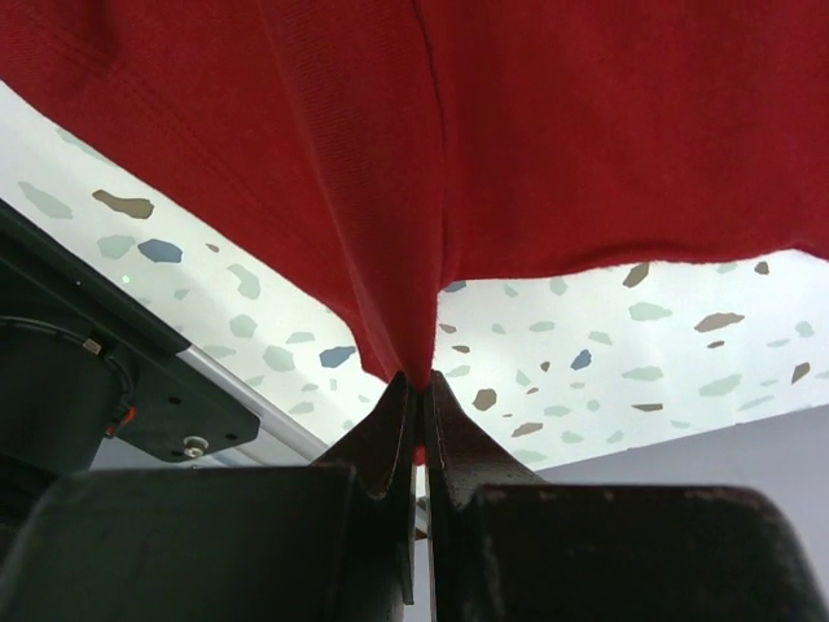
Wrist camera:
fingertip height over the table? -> The tips are 0.064 metres up.
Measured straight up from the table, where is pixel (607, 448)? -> It's 0.000 metres up.
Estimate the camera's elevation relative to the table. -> The camera is at 0.152 metres.
